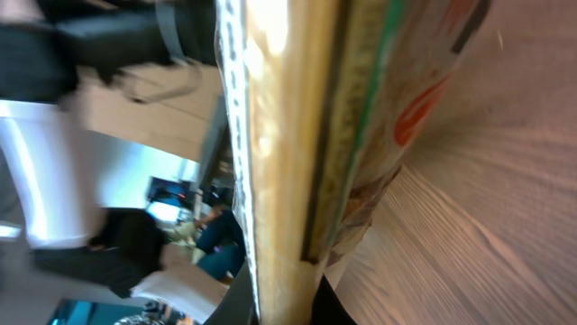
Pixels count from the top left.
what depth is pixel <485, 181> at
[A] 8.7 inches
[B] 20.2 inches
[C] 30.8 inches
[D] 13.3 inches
D
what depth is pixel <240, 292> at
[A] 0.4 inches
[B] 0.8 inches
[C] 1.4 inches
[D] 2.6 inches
D
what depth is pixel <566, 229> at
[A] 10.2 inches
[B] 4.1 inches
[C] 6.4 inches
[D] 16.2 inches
A
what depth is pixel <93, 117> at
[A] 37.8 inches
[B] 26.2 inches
A
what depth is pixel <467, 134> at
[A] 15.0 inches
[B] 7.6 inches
A
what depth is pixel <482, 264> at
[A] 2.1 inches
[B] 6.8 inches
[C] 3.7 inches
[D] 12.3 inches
D
